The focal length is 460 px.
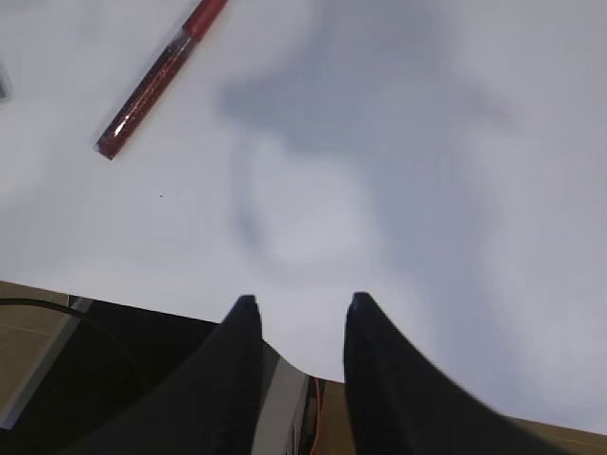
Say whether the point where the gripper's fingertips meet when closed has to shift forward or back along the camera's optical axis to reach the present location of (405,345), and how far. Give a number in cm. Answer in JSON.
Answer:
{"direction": "back", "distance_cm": 3.0}

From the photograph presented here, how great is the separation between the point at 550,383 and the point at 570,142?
0.161 m

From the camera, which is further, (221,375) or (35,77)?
(35,77)

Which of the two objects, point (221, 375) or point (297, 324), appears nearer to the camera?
point (221, 375)

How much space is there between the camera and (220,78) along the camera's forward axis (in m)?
0.308

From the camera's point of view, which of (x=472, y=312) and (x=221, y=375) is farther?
(x=472, y=312)

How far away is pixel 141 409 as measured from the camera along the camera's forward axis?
7.0cm

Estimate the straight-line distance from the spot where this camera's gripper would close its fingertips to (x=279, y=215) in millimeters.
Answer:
196

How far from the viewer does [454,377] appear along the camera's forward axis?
0.320 metres

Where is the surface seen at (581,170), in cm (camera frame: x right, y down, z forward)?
(17.7, -2.5, 30.0)

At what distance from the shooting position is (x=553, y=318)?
0.312m

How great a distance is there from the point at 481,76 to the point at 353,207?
116 millimetres

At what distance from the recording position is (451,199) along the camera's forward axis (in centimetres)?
30.7

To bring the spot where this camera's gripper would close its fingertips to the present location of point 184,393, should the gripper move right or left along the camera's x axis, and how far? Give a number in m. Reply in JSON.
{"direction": "left", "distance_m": 0.018}

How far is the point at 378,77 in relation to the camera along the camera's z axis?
0.990 ft

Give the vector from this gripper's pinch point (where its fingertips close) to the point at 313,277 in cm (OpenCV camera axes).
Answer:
(0.7, 2.1, 19.8)

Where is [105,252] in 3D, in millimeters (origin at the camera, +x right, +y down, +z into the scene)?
(-138, 30, 325)

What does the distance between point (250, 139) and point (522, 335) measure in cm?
22.4

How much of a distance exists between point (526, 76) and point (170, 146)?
0.771ft

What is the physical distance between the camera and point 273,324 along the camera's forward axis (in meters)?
0.324

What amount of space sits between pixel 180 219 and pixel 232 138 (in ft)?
0.216

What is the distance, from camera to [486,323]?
315mm

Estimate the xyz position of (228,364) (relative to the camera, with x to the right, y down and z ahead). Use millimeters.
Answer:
(-14, 28, 84)

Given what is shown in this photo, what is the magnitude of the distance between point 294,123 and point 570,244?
19.7cm

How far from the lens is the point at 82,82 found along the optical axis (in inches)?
12.33
